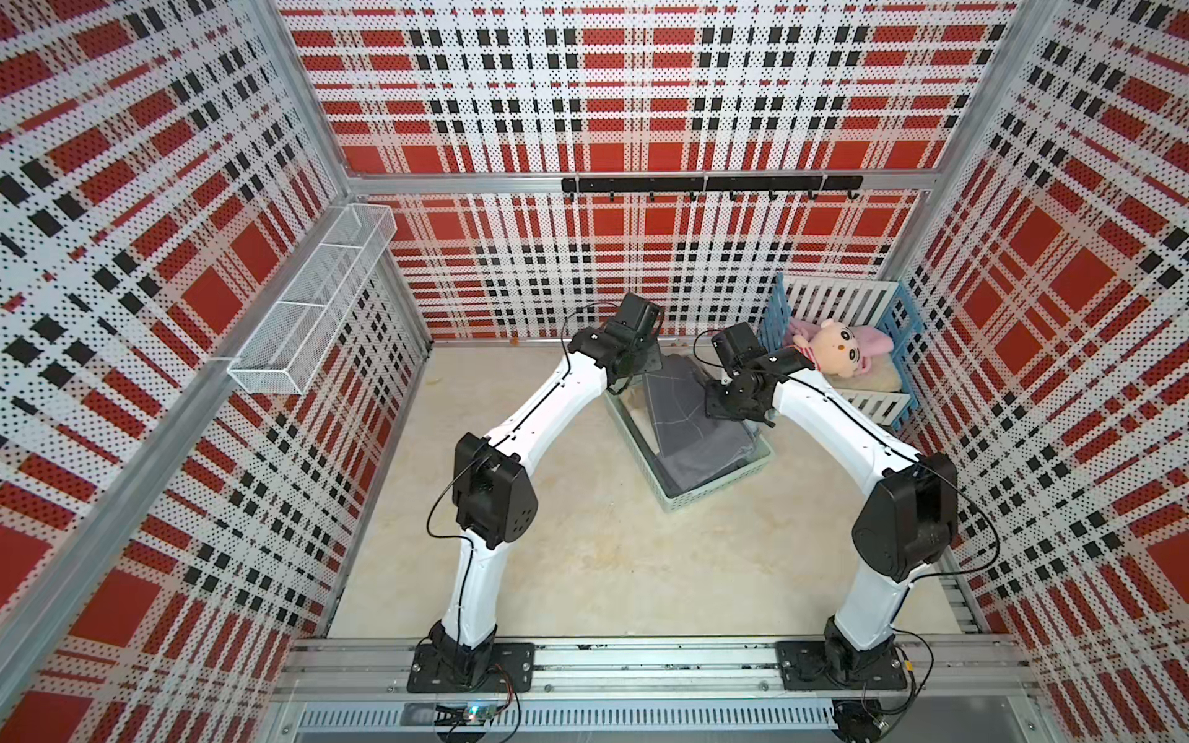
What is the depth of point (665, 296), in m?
1.202
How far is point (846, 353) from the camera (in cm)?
98.5
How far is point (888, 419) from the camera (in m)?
1.045
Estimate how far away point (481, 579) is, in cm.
58.8
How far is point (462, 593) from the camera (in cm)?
60.7
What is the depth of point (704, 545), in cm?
89.1
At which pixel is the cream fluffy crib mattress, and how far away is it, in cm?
(884, 372), 105.2 cm
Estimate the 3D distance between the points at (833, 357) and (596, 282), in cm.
58.8
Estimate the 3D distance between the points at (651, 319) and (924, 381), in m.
0.698
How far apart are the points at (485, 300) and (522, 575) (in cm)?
69.8
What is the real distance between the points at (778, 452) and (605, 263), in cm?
59.4
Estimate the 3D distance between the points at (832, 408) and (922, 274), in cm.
67.1
